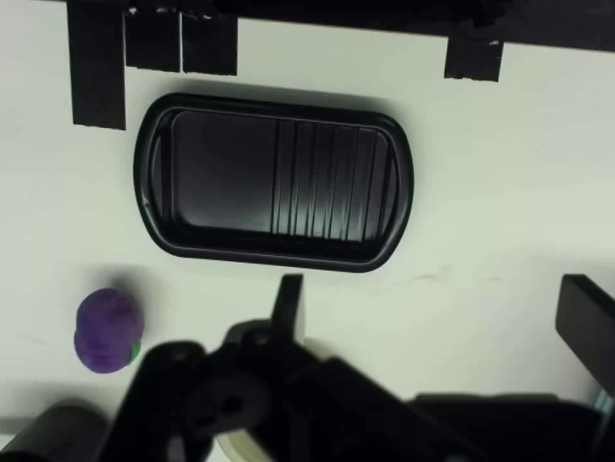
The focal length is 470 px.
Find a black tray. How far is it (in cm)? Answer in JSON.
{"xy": [223, 172], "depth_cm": 45.6}
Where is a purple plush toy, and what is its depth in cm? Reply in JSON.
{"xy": [108, 330], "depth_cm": 44.8}
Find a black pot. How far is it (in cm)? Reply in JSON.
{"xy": [62, 433], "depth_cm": 49.8}
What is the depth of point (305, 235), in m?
0.475
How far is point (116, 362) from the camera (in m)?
0.463
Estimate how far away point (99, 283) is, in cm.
49.9
